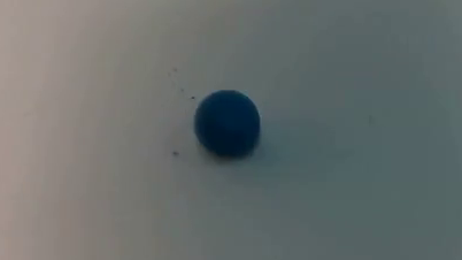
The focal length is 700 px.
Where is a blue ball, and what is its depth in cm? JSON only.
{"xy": [226, 117], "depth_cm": 41.0}
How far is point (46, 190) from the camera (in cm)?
43.1
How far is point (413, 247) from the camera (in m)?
0.403
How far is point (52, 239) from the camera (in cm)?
41.4
